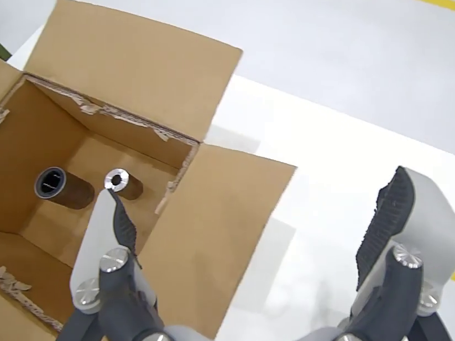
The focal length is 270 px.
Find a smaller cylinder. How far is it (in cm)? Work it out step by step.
Position in the image: (117, 181)
Endpoints: (107, 174), (141, 193)
Apparent span = √((141 − 107)² + (193 − 174)²) = 39 px
Actual span ≈ 6.0 cm
Depth = focal length × actual span / apparent span = 270 × 6.0 / 39 = 41.5 cm
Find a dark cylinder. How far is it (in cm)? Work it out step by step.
Position in the image: (58, 187)
Endpoints: (59, 204), (70, 173)
Apparent span = √((70 − 59)² + (204 − 173)²) = 33 px
Actual span ≈ 4.9 cm
Depth = focal length × actual span / apparent span = 270 × 4.9 / 33 = 40.1 cm
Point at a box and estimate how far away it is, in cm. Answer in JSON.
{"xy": [112, 89], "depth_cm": 32.5}
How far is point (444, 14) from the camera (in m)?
1.39
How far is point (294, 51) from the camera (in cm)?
133.4
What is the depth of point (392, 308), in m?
0.07
